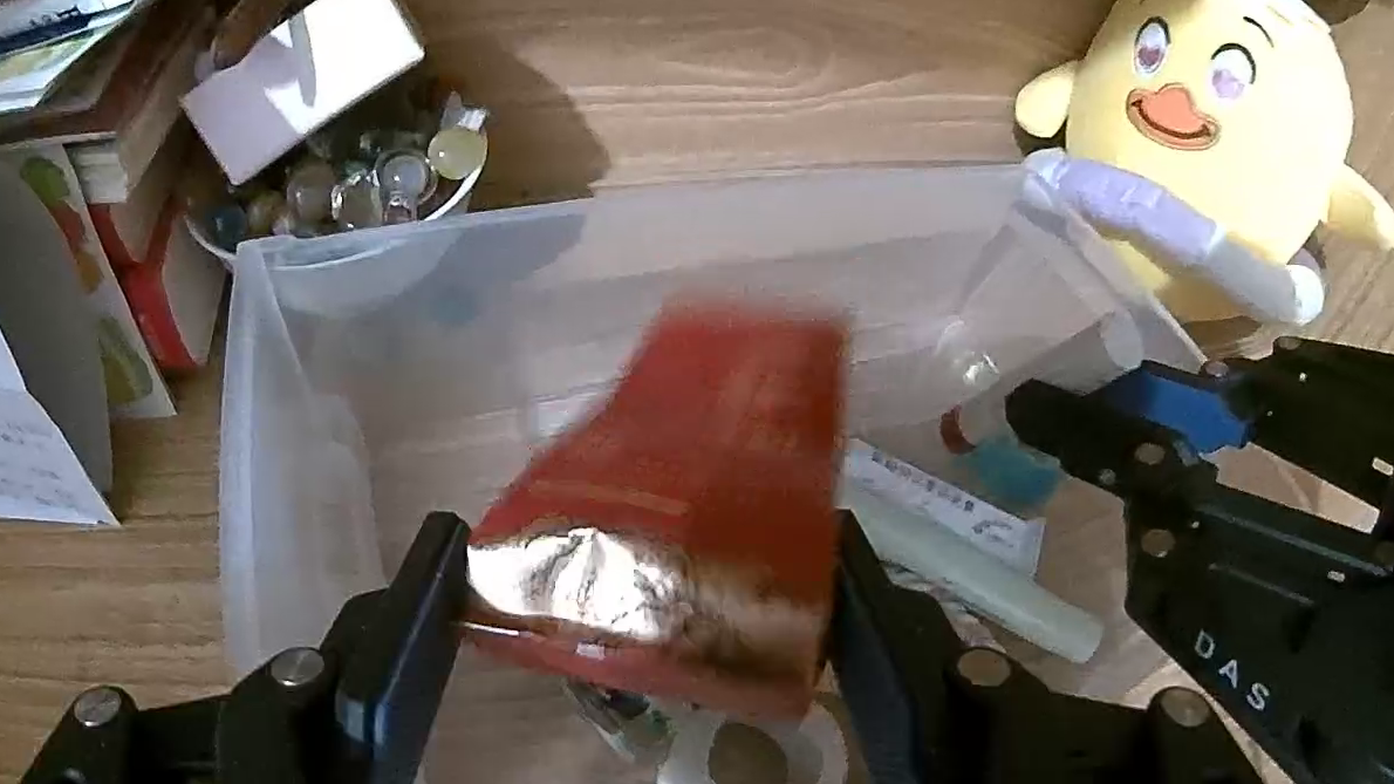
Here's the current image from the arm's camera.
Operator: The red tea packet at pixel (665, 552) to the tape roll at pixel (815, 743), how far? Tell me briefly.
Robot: Approximately 7.9 cm.
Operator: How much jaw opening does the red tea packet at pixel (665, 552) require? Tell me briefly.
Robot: Somewhere near 5.0 cm.
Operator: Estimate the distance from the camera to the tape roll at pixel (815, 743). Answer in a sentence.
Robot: The camera is 13.9 cm from the tape roll at pixel (815, 743).
